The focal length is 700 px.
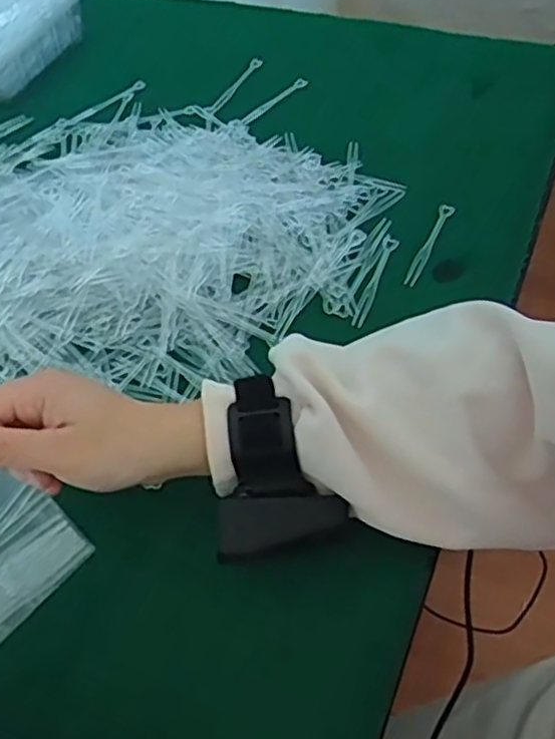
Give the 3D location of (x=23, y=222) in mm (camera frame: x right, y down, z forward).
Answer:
(-198, -116, 556)

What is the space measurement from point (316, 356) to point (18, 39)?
485 millimetres

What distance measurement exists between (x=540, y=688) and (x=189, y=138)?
52.0cm

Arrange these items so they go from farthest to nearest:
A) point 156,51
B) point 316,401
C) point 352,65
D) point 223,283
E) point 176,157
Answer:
1. point 156,51
2. point 352,65
3. point 176,157
4. point 223,283
5. point 316,401

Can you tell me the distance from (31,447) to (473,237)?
367 mm

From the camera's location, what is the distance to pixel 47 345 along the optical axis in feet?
1.666

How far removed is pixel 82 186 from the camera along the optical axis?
55.5cm

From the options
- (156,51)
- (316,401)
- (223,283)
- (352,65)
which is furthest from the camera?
(156,51)

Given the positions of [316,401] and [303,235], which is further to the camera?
[303,235]

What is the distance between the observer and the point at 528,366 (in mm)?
370

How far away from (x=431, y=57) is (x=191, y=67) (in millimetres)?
281

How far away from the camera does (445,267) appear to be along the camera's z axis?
0.515m

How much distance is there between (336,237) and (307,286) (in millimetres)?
52

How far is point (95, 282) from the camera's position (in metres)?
0.517

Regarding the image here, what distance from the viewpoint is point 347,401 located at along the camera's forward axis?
379 mm

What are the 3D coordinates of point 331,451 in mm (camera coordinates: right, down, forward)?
(29, 44, 376)

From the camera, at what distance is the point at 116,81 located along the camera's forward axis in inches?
32.06

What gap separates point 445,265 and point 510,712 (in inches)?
13.18

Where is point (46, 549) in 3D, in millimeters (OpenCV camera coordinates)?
(-124, 97, 390)

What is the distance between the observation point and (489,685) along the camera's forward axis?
542 mm

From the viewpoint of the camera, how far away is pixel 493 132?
61.2 centimetres

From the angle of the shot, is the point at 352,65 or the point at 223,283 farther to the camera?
the point at 352,65

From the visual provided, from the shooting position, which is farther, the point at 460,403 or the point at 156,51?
the point at 156,51
